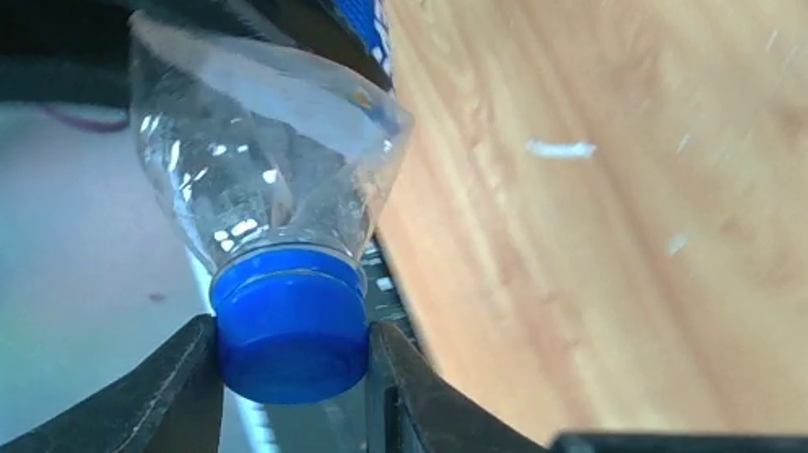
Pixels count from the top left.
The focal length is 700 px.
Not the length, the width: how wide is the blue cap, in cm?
My estimate is 2.7 cm.
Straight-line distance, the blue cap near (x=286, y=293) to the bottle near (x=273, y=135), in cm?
About 3.5 cm, straight-line.
